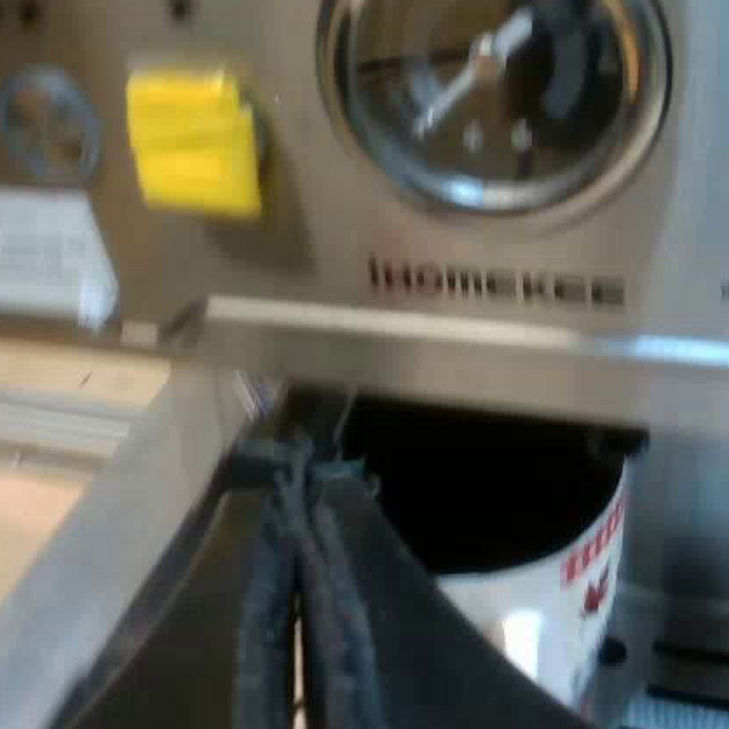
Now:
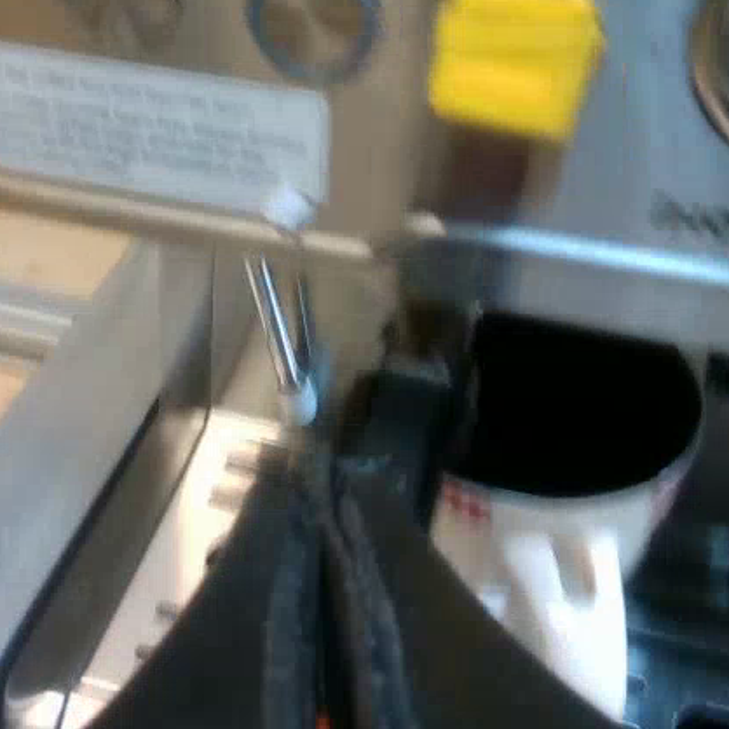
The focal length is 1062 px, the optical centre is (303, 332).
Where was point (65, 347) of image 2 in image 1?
[118, 455]
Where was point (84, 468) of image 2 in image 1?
[126, 566]
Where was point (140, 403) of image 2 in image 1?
[182, 501]
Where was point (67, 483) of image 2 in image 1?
[109, 582]
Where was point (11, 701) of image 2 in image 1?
out of view
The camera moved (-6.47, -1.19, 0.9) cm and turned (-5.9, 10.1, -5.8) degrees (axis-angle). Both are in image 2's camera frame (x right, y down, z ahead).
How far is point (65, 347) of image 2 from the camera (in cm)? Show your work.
In image 1: (118, 455)
Lens distortion: small
With the camera's turn undone = (118, 455) rotated by (5.9, -10.1, 5.8) degrees = (-88, 318)
Shift in x = -88 - 65 = -153 px
Pixels from centre = -88 - 303 = -391 px
Depth = (focal length * move right - pixels from centre * move ahead) / shift = (1062 * (-6.47) - (-391) * 0.9) / (-153) = (-6871.14 - (-351.9)) / (-153) = -6519.24 / (-153) = 42.6 cm
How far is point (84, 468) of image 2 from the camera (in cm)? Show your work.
In image 1: (126, 566)
Lens distortion: small
With the camera's turn undone = (126, 566) rotated by (5.9, -10.1, 5.8) degrees = (-88, 433)
Shift in x = -88 - 84 = -172 px
Pixels from centre = -88 - 303 = -391 px
Depth = (focal length * move right - pixels from centre * move ahead) / shift = (1062 * (-6.47) - (-391) * 0.9) / (-172) = (-6871.14 - (-351.9)) / (-172) = -6519.24 / (-172) = 37.9 cm
